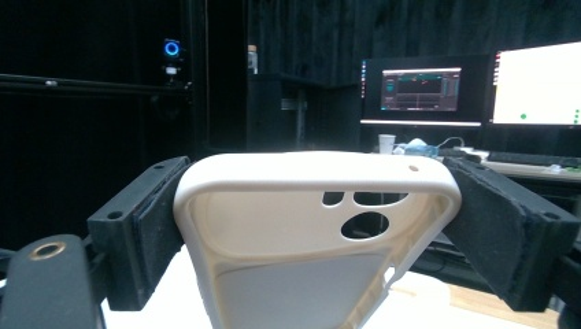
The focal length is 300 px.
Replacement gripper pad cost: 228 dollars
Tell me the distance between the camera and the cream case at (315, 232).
0.3 feet
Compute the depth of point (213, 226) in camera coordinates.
0.3 feet
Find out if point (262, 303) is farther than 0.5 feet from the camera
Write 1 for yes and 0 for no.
0
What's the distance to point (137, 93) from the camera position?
4.3 feet
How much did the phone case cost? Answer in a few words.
Can't tell from the photo.
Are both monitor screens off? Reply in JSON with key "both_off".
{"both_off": false}
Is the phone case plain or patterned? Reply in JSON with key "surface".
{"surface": "plain"}
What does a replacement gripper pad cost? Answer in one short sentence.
A replacement gripper pad costs 228 dollars.
